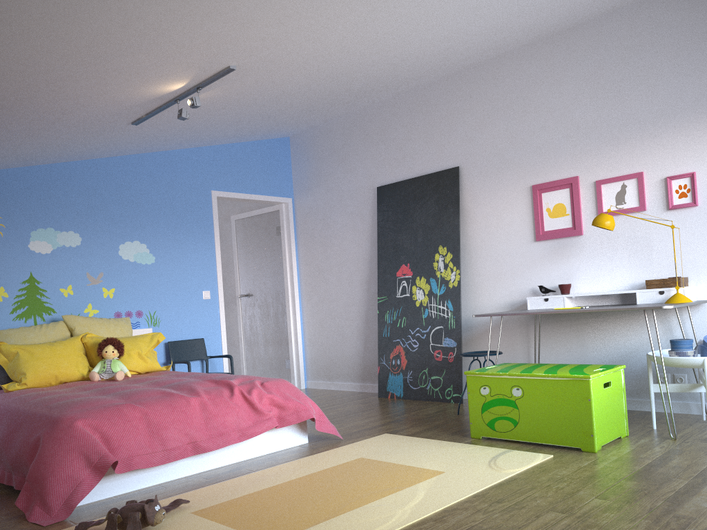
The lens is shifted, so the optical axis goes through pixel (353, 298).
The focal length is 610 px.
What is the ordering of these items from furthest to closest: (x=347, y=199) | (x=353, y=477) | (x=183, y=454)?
(x=347, y=199)
(x=183, y=454)
(x=353, y=477)

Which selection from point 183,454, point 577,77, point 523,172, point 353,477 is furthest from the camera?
point 523,172

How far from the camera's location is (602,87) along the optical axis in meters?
4.40

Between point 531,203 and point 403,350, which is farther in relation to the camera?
point 403,350

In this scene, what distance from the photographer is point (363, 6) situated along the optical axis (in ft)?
9.50

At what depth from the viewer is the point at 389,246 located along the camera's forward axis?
5.77 meters

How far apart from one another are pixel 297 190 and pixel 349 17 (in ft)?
12.6

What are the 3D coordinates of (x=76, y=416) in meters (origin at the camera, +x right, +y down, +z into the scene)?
(-1.39, 0.59, 3.08)

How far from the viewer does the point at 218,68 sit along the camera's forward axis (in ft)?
11.1

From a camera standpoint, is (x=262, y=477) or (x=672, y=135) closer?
(x=262, y=477)

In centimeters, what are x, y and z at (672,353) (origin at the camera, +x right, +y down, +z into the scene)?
(188, 32, 361)

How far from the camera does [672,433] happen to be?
3.59 m

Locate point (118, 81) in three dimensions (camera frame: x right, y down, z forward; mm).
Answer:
(-1218, -1124, 3168)

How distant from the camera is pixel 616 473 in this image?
289 cm

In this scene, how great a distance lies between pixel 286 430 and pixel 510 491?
5.34 feet

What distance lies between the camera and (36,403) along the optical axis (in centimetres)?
353

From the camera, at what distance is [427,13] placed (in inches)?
129

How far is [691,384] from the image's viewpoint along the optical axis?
3.63 m

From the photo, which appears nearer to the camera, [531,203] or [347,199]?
[531,203]

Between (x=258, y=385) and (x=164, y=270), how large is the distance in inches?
91.8

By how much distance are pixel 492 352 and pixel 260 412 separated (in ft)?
6.35

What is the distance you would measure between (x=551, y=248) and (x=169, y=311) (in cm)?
343

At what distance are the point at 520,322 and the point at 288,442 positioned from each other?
217cm
